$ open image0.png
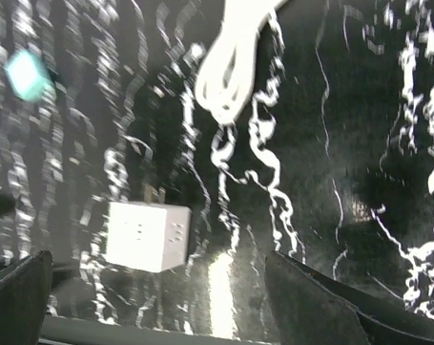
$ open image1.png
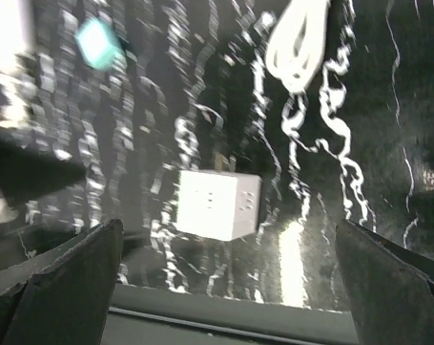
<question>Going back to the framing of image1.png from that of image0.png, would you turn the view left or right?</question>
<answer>Left.</answer>
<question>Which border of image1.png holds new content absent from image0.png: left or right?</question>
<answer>Left.</answer>
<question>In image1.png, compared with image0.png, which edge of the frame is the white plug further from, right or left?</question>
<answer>Left.</answer>
